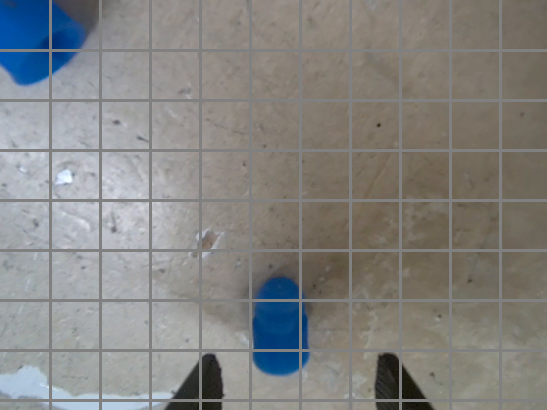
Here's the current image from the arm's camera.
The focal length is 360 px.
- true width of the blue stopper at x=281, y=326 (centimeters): 1.5
